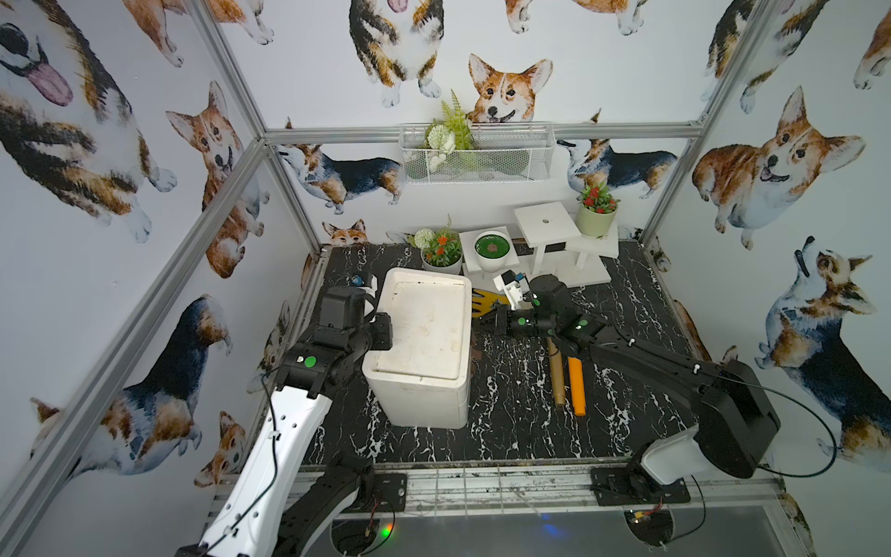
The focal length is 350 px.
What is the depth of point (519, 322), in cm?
70.3
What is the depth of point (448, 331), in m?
0.739
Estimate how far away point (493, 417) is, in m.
0.864
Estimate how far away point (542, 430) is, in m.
0.839
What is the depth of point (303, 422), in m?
0.431
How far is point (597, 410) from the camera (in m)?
0.869
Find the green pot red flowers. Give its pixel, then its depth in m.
(597, 209), 0.972 m
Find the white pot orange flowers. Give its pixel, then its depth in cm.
(442, 250), 97.7 cm
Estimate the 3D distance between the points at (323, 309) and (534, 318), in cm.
39.0
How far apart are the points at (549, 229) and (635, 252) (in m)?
0.452
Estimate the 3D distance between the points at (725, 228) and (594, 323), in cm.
56.9
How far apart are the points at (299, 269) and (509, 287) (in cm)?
80.0
